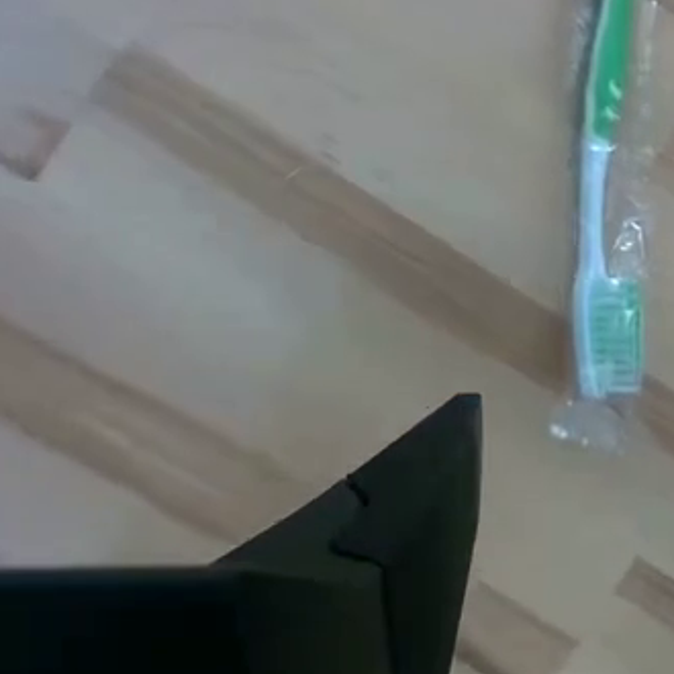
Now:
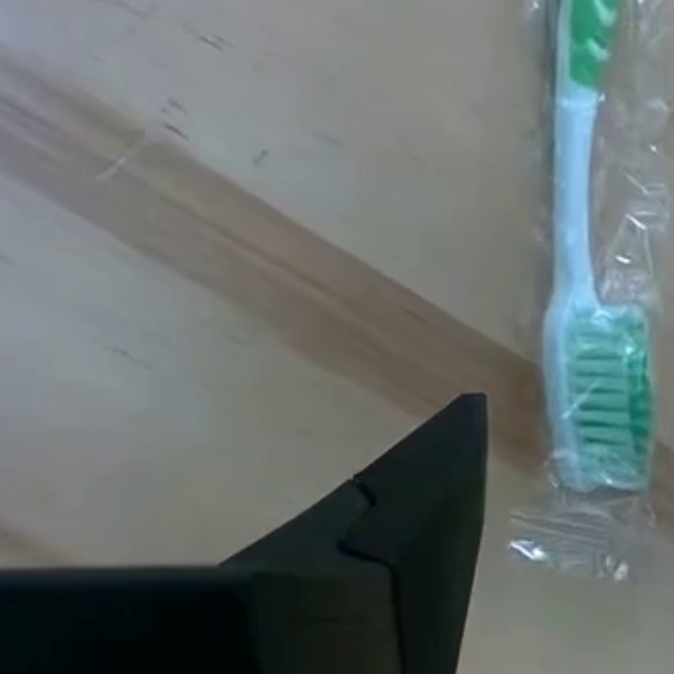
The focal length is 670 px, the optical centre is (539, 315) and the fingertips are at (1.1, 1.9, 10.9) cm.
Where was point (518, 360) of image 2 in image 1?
[549, 311]
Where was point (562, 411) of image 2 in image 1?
[584, 344]
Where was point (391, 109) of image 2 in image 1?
[471, 146]
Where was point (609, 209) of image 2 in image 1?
[615, 215]
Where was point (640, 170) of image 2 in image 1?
[636, 192]
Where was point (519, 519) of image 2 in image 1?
[555, 413]
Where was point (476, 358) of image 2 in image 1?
[520, 311]
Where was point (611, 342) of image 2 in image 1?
[617, 299]
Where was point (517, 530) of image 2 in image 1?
[551, 420]
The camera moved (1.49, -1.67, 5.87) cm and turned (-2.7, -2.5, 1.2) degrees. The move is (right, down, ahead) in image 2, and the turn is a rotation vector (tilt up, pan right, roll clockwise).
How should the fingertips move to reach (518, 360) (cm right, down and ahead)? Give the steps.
In image 1: (549, 311)
Lens distortion: small
With the camera's turn undone = (549, 311) rotated by (2.7, 2.5, -1.2) degrees = (578, 279)
Parallax in y = 279 − 360 = -81 px
Pixels from centre = 279 − 315 = -36 px
Depth = (focal length × move down − pixels from centre × move ahead) ÷ parallax = (670 × (-1.67) − (-36) × 5.87) ÷ (-81) = (-1118.9 − (-211.32)) ÷ (-81) = -907.58 ÷ (-81) = 11.2 cm
Right of the camera = (x − centre x) × depth ÷ focal length = (518 − 539) × 11.2 ÷ 670 = -0.4 cm
Down from the camera = (y − centre y) × depth ÷ focal length = (360 − 315) × 11.2 ÷ 670 = 0.8 cm
Offset = (right, down, depth) − fingertips = (-0.4, 0.8, 11.2) − (1.1, 1.9, 10.9) = (-1.5, -1.1, 0.3) cm
Between the fingers? maybe
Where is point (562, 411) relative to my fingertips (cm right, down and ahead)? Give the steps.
In image 1: (584, 344)
Lens distortion: small
With the camera's turn undone = (584, 344) rotated by (2.7, 2.5, -1.2) degrees = (614, 311)
Parallax in y = 311 − 411 = -100 px
Pixels from centre = 311 − 315 = -4 px
Depth = (focal length × move down − pixels from centre × move ahead) ÷ parallax = (670 × (-1.67) − (-4) × 5.87) ÷ (-100) = (-1118.9 − (-23.48)) ÷ (-100) = -1095.42 ÷ (-100) = 11.0 cm
Right of the camera = (x − centre x) × depth ÷ focal length = (562 − 539) × 11.0 ÷ 670 = 0.4 cm
Down from the camera = (y − centre y) × depth ÷ focal length = (411 − 315) × 11.0 ÷ 670 = 1.6 cm
Offset = (right, down, depth) − fingertips = (0.4, 1.6, 11.0) − (1.1, 1.9, 10.9) = (-0.7, -0.3, 0.1) cm
Between the fingers? yes
